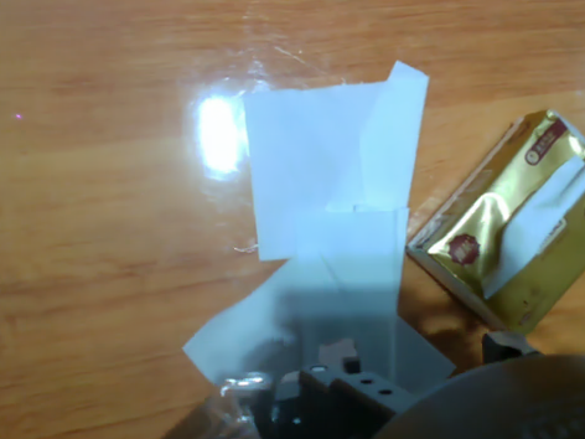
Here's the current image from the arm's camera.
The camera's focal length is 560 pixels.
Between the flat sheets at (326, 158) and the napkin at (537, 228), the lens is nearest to the napkin.
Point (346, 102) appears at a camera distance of 39 centimeters.
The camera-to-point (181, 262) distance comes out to 39 centimeters.
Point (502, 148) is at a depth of 36 centimeters.
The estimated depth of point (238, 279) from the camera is 39 centimeters.
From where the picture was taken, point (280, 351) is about 39 centimeters away.
